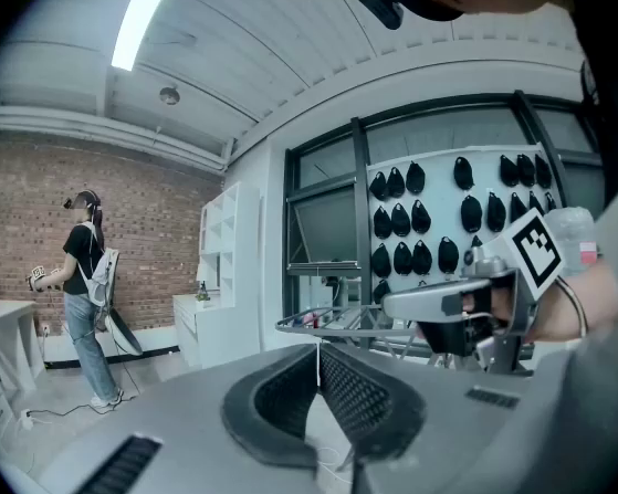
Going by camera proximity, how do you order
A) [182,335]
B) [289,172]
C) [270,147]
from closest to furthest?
[182,335]
[270,147]
[289,172]

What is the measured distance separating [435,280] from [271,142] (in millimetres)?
2203

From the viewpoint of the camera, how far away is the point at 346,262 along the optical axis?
1420mm

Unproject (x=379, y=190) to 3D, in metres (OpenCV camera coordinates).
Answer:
(0.591, -0.484, 1.313)

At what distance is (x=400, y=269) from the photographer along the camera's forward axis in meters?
1.171

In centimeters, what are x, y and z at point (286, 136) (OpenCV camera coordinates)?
(-27.0, -132.6, 181.2)

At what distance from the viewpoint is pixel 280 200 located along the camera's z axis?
1896 mm

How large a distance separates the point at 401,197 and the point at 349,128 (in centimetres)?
99.2

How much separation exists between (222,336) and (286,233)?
3.984ft

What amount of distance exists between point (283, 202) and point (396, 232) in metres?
1.270

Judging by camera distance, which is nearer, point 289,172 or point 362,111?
point 362,111

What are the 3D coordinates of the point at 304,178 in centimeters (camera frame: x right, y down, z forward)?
(-6.0, -88.3, 207.5)

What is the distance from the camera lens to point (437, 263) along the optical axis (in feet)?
3.448

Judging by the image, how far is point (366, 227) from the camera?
131.0 centimetres

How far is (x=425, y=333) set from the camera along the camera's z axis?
0.148m

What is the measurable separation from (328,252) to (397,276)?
2.608ft

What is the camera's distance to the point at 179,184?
1926 millimetres

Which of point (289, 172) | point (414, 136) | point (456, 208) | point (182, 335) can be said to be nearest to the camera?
point (456, 208)

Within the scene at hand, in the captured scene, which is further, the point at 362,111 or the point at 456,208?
the point at 362,111

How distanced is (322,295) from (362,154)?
1499 millimetres

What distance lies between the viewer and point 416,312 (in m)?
0.130

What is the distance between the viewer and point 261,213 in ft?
5.672

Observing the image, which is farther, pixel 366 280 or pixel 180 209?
pixel 180 209
